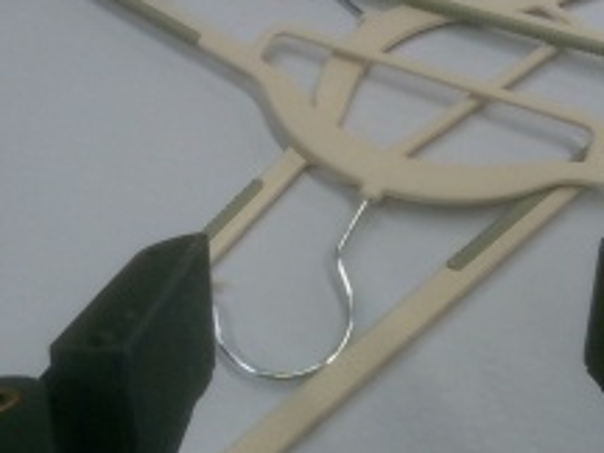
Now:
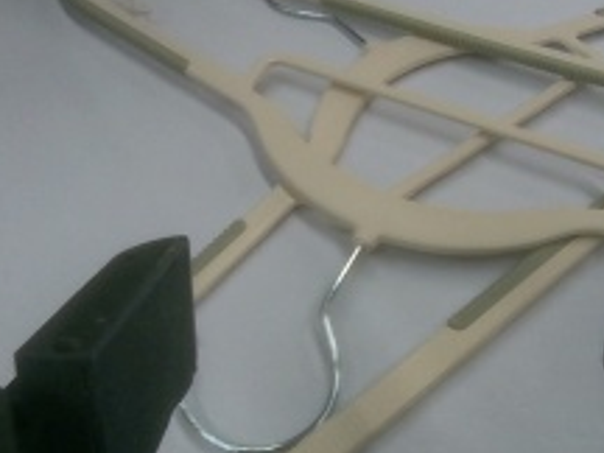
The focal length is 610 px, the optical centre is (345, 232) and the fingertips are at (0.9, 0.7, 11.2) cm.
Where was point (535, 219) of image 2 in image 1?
[521, 172]
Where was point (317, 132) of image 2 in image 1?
[322, 98]
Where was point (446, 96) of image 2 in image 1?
[438, 62]
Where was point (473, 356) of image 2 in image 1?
[471, 291]
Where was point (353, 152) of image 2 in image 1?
[356, 115]
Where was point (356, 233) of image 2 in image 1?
[362, 188]
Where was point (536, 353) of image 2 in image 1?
[525, 288]
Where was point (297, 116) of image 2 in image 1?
[303, 83]
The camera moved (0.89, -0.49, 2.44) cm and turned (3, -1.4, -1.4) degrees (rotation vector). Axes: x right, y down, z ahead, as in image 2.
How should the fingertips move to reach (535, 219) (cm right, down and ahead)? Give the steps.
Match in image 1: (521, 172)
Lens distortion: small
Corrected for the turn = (521, 172) rotated by (-3, 1.4, 1.4) degrees = (538, 208)
Shift in y = 208 − 219 = -11 px
Pixels from centre = 208 − 232 = -24 px
Depth = (focal length × move down − pixels from centre × move ahead) / shift = (610 × (-0.49) − (-24) × 2.44) / (-11) = (-298.9 − (-58.56)) / (-11) = -240.34 / (-11) = 21.8 cm
Right of the camera = (x − centre x) × depth / focal length = (535 − 345) × 21.8 / 610 = 6.8 cm
Down from the camera = (y − centre y) × depth / focal length = (219 − 232) × 21.8 / 610 = -0.5 cm
From the fingertips = (right, down, depth) − fingertips = (6.8, -0.5, 21.8) − (0.9, 0.7, 11.2) = (5.9, -1.2, 10.6) cm
Between the fingers? no
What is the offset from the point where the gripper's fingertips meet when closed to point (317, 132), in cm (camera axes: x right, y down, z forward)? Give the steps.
Match in image 1: (322, 98)
Lens distortion: small
Corrected for the turn = (322, 98) rotated by (-3, 1.4, 1.4) degrees = (340, 131)
Shift in x = 340 − 317 = 23 px
Pixels from centre = 340 − 345 = -5 px
Depth = (focal length × move right − pixels from centre × move ahead) / shift = (610 × 0.89 − (-5) × 2.44) / 23 = (542.9 − (-12.2)) / 23 = 555.1 / 23 = 24.1 cm
Right of the camera = (x − centre x) × depth / focal length = (317 − 345) × 24.1 / 610 = -1.1 cm
Down from the camera = (y − centre y) × depth / focal length = (132 − 232) × 24.1 / 610 = -4.0 cm
From the fingertips = (right, down, depth) − fingertips = (-1.1, -4.0, 24.1) − (0.9, 0.7, 11.2) = (-2.0, -4.7, 12.9) cm
Between the fingers? no
